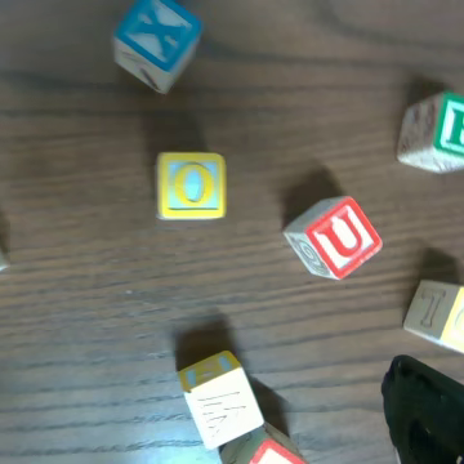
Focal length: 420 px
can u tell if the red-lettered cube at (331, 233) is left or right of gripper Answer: right
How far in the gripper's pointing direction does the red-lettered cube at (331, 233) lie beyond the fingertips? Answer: approximately 0.108 meters
